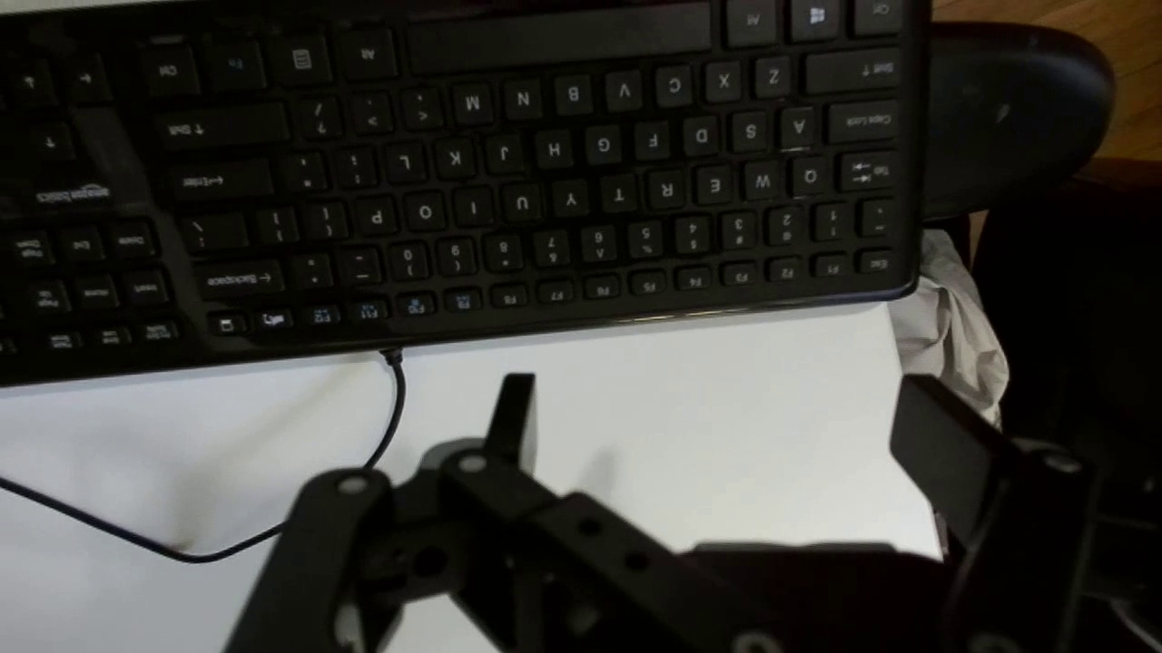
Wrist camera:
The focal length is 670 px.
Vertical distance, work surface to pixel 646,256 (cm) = 2.5
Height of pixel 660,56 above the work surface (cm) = 2.0
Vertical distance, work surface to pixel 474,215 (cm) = 2.4
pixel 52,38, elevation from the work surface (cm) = 2.2
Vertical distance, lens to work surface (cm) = 28.8
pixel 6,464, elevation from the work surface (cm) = 0.0
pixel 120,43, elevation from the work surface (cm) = 2.1
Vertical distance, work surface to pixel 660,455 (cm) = 0.0
